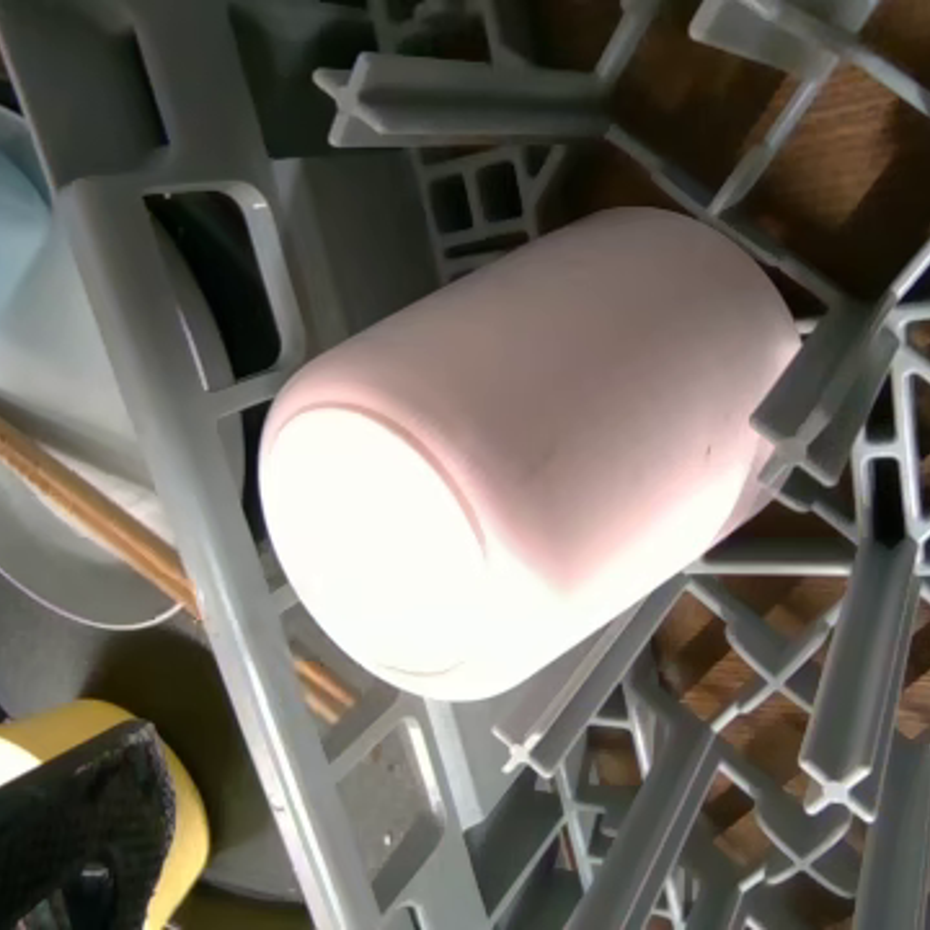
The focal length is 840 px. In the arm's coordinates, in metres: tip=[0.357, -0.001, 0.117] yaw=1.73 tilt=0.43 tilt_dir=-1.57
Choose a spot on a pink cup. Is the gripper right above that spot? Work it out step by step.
Pink cup: pixel (517, 443)
Spot straight below the gripper: (712, 544)
Gap right in the picture ≈ -0.018 m
Gap up in the picture ≈ 0.029 m
Picture right, in the arm's axes = (cos(yaw), sin(yaw)) = (cos(1.73), sin(1.73)) = (-0.159, 0.987)
Picture up, in the arm's axes = (-sin(yaw), cos(yaw)) = (-0.987, -0.159)
Move = gap right × picture right + gap up × picture up = -0.018 × (-0.159, 0.987) + 0.029 × (-0.987, -0.159) = (-0.026, -0.022) m
Goal = tip + move = (0.357, -0.001) + (-0.026, -0.022) = (0.331, -0.023) m
Distance to move = √((-0.026)² + (-0.022)²) = 0.034 m
Lined up (within 0.02 m)? 0.034 ≥ 0.02, so no
